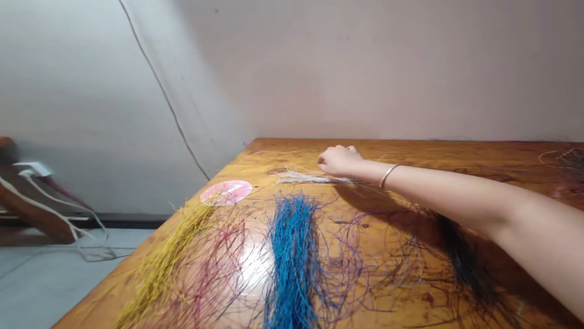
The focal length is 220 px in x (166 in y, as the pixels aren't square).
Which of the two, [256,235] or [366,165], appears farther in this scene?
[256,235]

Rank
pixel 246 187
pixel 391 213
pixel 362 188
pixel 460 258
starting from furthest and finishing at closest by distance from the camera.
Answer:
pixel 246 187
pixel 362 188
pixel 391 213
pixel 460 258

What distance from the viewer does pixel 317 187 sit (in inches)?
20.55

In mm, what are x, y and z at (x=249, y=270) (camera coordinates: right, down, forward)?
(-58, 208, 374)

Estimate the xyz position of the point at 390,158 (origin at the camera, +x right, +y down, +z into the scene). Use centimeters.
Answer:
(29.2, -2.1, 60.6)

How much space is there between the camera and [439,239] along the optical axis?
1.126 ft

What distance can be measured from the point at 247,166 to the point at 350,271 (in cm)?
43.8

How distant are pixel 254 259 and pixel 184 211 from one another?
0.21 m

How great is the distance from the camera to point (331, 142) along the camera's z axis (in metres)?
0.77

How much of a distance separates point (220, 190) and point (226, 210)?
0.09 meters

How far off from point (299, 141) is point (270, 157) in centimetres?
15.4

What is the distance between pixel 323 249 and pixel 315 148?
0.43 meters

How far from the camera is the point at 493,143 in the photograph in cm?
61.2

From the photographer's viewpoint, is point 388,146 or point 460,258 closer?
point 460,258

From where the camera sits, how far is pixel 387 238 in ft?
1.21

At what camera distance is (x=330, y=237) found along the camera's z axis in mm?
396

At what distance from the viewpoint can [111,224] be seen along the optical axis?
1614 mm

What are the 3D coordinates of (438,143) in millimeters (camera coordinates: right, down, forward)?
(516, -96, 674)

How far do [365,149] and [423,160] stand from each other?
184mm

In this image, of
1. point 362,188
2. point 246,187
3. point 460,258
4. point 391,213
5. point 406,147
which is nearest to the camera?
point 460,258

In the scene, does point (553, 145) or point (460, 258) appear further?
point (553, 145)

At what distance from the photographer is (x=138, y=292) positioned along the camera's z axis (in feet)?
1.20

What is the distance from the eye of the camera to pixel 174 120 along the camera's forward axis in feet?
2.76
